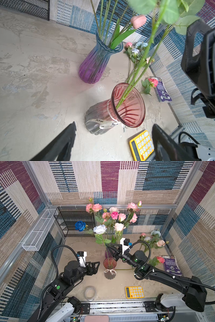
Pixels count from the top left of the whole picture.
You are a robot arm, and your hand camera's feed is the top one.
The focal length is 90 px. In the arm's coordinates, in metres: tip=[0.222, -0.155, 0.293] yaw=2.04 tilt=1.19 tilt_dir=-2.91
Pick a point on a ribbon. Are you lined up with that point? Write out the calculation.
Ribbon: at (101, 122)
Going straight down, the gripper lands at: (68, 145)
Gap right in the picture ~ 0.050 m
Gap up in the picture ~ 0.041 m
Picture right, in the arm's axes = (cos(yaw), sin(yaw)) = (cos(2.04), sin(2.04)) = (-0.452, 0.892)
Picture up, in the arm's axes = (-sin(yaw), cos(yaw)) = (-0.892, -0.452)
Move = gap right * picture right + gap up * picture up = 0.050 * (-0.452, 0.892) + 0.041 * (-0.892, -0.452) = (-0.059, 0.026) m
Target = tip + move = (0.222, -0.155) + (-0.059, 0.026) = (0.163, -0.129) m
Length of the move = sqrt((-0.059)**2 + 0.026**2) = 0.064 m
Lined up (within 0.02 m)? 0.064 >= 0.02, so no
